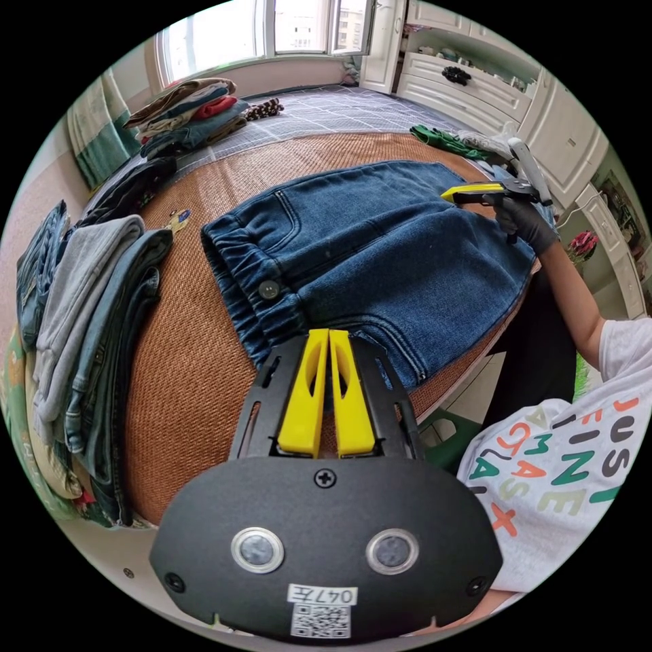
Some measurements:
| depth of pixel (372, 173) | 15.6 in |
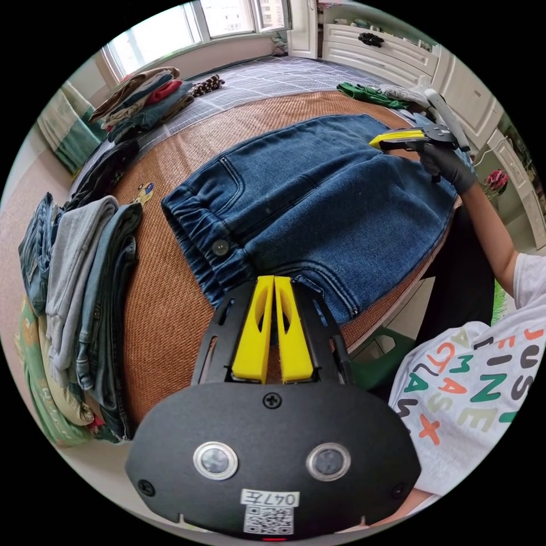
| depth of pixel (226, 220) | 9.2 in |
